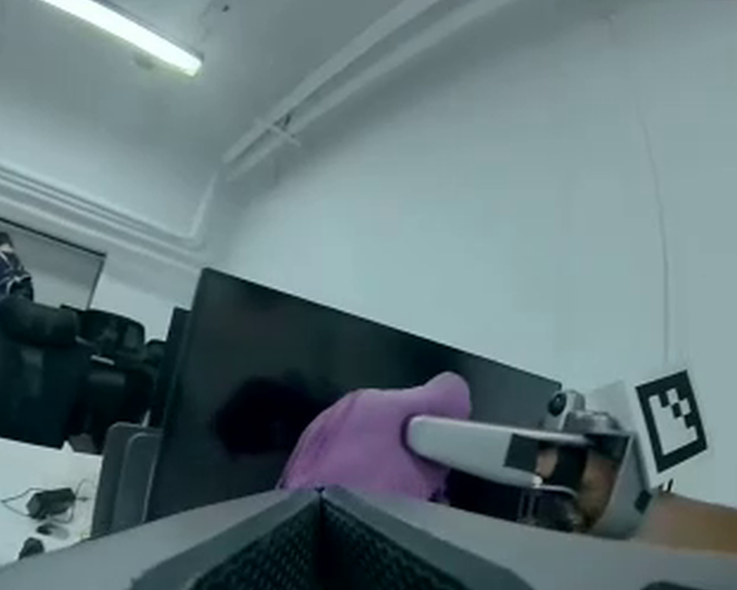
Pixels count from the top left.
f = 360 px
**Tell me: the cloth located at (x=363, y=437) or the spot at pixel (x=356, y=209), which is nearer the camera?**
cloth located at (x=363, y=437)

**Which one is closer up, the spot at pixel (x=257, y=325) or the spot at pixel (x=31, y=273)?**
spot at pixel (x=257, y=325)

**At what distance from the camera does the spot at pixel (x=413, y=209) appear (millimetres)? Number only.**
1768

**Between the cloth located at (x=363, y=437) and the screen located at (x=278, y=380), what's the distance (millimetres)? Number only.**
122

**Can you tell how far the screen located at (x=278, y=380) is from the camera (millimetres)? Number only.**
306

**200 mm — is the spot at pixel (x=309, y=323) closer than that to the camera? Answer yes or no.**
no

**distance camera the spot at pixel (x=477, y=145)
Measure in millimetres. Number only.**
1593

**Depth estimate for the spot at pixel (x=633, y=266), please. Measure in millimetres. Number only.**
982

